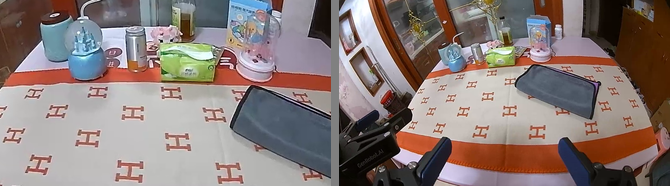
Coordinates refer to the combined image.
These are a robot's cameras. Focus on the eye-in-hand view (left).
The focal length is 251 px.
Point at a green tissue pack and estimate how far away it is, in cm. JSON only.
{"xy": [187, 63], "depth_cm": 56.9}
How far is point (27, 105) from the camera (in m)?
0.585
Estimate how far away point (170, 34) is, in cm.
67.3
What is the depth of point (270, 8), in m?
0.609
